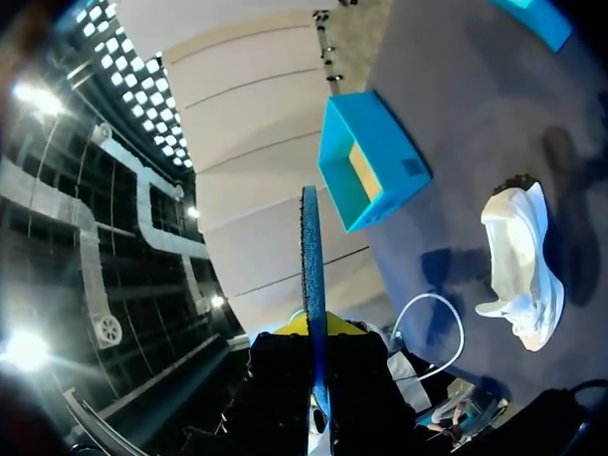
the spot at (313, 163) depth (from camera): 2.1 metres
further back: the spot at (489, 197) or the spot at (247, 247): The spot at (247, 247)
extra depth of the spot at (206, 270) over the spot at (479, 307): 5.9 metres
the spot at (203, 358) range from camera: 4.8 metres
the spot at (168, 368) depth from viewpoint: 3.4 metres
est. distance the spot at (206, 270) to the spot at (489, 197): 6.9 metres
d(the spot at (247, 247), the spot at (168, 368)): 4.5 metres
